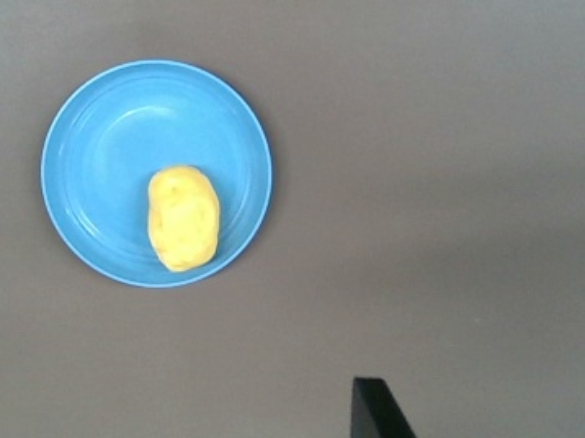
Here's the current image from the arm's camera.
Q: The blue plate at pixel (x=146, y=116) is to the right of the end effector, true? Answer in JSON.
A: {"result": false}
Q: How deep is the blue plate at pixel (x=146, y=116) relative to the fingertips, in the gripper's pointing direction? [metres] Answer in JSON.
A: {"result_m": 0.402}
